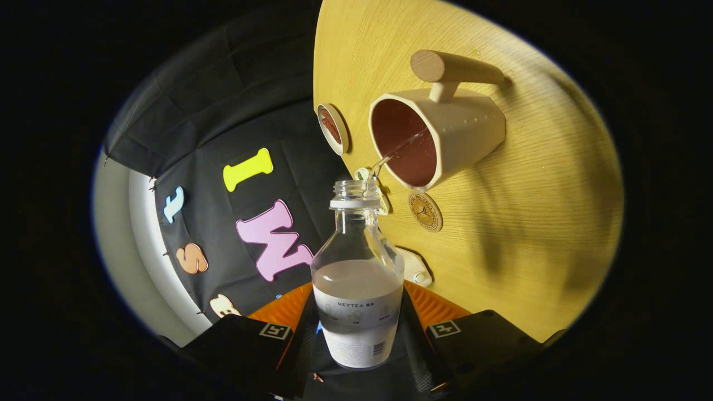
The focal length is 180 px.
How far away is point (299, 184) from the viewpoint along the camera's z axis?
2.521ft

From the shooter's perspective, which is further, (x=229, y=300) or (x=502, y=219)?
(x=229, y=300)

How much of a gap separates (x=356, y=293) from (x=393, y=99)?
0.14 metres

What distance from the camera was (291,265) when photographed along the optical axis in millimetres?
714

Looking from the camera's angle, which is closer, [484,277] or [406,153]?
[406,153]

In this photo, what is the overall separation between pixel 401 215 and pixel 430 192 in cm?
14.4

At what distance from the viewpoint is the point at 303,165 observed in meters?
0.78

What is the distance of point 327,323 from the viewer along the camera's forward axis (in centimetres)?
9.8

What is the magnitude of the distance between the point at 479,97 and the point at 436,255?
1.210 ft

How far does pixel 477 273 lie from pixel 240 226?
0.89 m

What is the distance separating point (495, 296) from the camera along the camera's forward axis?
0.23m

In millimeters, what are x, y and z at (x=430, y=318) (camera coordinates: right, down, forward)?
(39, 73, 80)

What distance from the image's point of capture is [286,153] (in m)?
0.78

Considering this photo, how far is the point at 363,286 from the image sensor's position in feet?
0.30

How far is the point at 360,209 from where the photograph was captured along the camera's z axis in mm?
107

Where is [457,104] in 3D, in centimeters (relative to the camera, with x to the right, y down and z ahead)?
(6.4, -8.0, 9.1)

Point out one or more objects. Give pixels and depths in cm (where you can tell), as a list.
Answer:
- cream cup (451, 134): 9.1 cm
- small round white-rimmed dish (332, 127)
- clear glass bottle (357, 261)
- thin stream (384, 160): 15.8 cm
- round golden-brown coaster (426, 211): 33.8 cm
- wooden table (530, 223)

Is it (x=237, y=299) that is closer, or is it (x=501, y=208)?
(x=501, y=208)
